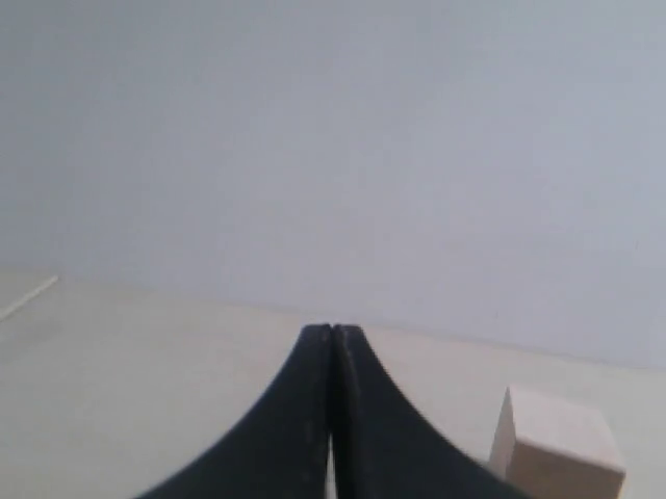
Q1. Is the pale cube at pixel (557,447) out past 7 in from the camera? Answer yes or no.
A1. Yes.

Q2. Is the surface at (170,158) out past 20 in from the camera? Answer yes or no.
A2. Yes.

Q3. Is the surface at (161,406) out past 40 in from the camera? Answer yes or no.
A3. No.

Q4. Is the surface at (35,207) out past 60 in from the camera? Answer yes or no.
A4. No.

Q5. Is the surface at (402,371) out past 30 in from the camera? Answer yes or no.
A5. No.

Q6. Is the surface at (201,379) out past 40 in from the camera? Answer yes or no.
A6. No.

